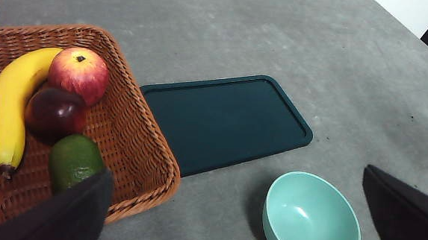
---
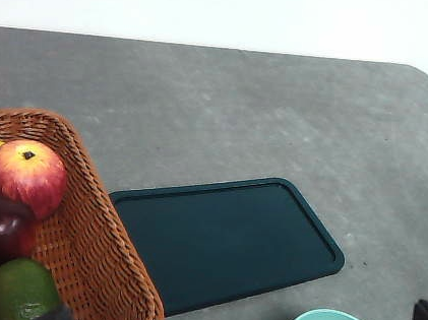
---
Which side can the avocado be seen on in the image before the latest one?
Left

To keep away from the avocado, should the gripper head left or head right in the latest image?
Right

